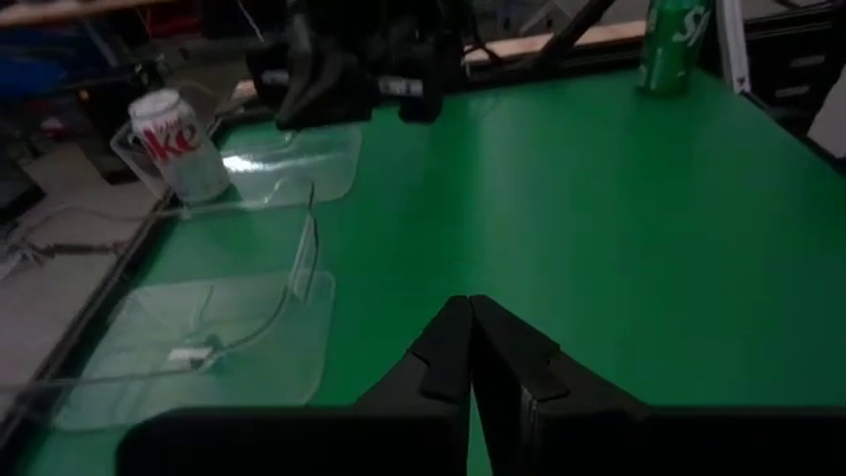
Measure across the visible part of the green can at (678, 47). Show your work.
Physical span ≈ 6.3 cm
Opposite edges: (645, 42), (698, 50)
Span in the image = sqrt((698 - 645)^2 + (50 - 42)^2) = 54 px
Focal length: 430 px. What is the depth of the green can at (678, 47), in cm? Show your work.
Distance = focal length * physical span / span in the image = 430 * 6.3 / 54 = 50.2 cm
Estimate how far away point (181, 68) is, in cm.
305.9
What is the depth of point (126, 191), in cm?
219.4
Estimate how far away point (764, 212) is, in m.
0.383
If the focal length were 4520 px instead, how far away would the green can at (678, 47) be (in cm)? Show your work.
Distance = focal length * physical span / span in the image = 4520 * 6.3 / 54 = 527.3 cm
